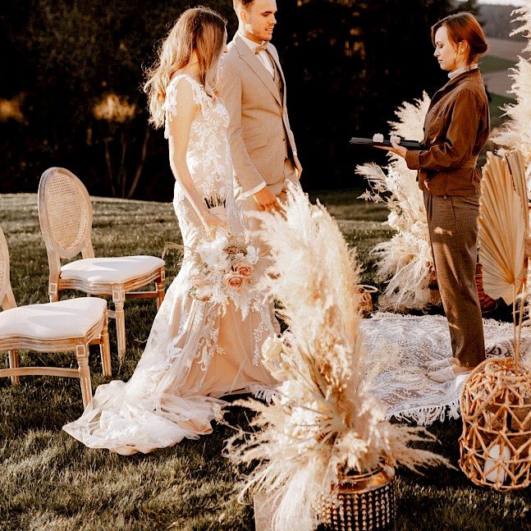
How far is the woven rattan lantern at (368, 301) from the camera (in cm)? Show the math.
Endpoints: (365, 284), (366, 317)
True size ≈ 21.3 cm
Apparent size = sqrt((366 - 365)^2 + (317 - 284)^2) = 33 px
Focal length ≈ 640 px
Distance = focal length * true size / apparent size = 640 * 21.3 / 33 = 413.1 cm
